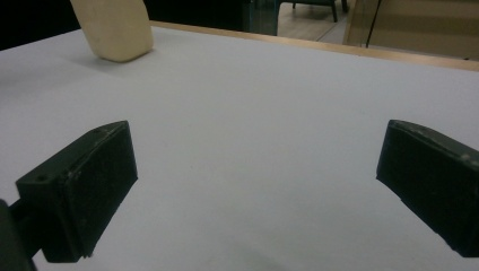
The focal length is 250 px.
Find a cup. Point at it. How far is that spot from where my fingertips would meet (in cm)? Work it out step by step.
Where the fingertips would meet: at (258, 149), depth: about 11.2 cm
Cup: at (113, 28), depth: about 35.9 cm
Ahead = object depth - fingertip depth = 35.9 - 11.2 = 24.7 cm
Right of the fingertips: about -19.4 cm
Down from the fingertips: about -16.3 cm
Total distance = sqrt(ahead^2 + right^2 + down^2) = sqrt(24.7^2 + (-19.4)^2 + (-16.3)^2) = 35.4 cm
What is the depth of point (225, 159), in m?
0.210
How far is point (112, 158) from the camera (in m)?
0.077
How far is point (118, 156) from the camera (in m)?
0.080
